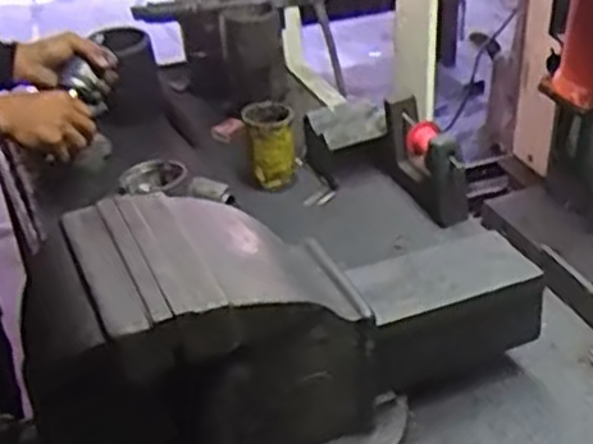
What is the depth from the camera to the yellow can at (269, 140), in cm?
132.0
